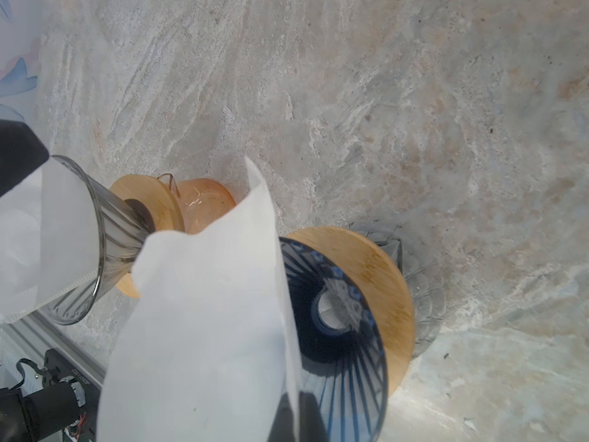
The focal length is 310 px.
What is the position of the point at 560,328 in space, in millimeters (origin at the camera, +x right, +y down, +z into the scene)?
(182, 69, 206)

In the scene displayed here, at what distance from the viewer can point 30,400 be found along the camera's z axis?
0.43m

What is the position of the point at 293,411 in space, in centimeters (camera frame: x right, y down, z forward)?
(0.0, 4.8, 8.1)

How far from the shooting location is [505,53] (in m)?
0.22

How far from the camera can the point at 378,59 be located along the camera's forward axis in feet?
0.87

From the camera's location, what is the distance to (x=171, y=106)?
0.39 meters

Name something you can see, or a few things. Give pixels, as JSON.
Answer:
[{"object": "blue ribbed glass dripper", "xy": [352, 378]}]

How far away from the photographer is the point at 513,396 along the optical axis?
0.22 meters

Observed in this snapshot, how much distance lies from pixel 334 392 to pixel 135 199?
21.3 centimetres

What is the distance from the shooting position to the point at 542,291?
0.21m

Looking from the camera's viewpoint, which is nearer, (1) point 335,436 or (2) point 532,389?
(1) point 335,436

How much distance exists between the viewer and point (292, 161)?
30.6 cm

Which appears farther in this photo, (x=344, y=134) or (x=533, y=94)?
(x=344, y=134)

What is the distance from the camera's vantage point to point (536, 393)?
0.694ft

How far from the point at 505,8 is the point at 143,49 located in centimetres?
39.7

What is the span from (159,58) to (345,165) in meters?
0.28

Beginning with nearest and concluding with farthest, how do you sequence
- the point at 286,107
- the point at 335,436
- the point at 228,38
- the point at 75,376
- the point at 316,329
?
1. the point at 335,436
2. the point at 316,329
3. the point at 286,107
4. the point at 228,38
5. the point at 75,376

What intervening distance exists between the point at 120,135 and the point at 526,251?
47.6 cm
